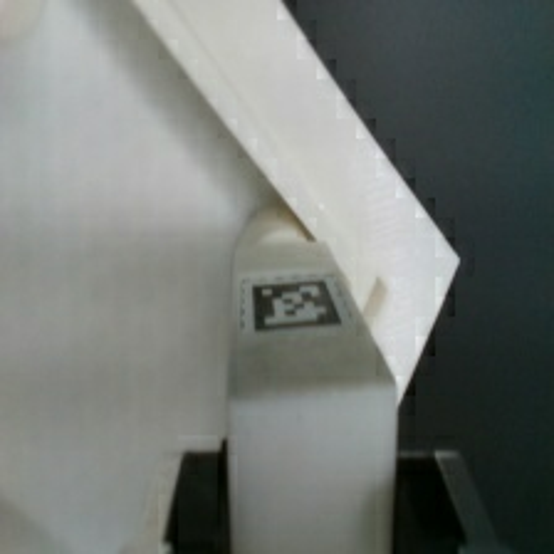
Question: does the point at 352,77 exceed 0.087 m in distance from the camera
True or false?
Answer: True.

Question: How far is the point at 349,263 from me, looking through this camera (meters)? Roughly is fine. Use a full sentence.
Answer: Seen from the camera, the point at 349,263 lies at a depth of 0.14 m.

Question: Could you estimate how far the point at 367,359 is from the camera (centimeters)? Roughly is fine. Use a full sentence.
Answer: The range from the camera to the point at 367,359 is 7 cm.

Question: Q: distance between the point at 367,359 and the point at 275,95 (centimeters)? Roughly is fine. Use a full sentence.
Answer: The real-world distance between the point at 367,359 and the point at 275,95 is approximately 7 cm.

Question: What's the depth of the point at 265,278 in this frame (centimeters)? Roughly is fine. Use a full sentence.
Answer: Relative to the camera, the point at 265,278 sits at a depth of 10 cm.

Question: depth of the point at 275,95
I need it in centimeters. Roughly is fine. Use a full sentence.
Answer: Looking through the camera, the point at 275,95 is about 12 cm away.

